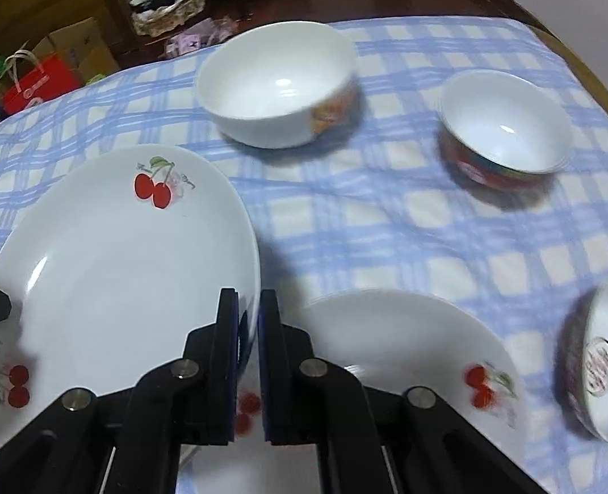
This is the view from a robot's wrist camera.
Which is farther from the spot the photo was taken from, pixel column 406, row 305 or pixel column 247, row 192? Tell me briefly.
Probably pixel column 247, row 192.
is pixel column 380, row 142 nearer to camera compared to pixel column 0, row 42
Yes.
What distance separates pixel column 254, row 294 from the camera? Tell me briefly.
That's 118 mm.
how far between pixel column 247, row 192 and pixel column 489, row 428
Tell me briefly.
Around 227 mm, point to point.
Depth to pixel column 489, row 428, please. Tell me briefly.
Approximately 162 mm.
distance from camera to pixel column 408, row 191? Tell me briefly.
Roughly 246 mm.
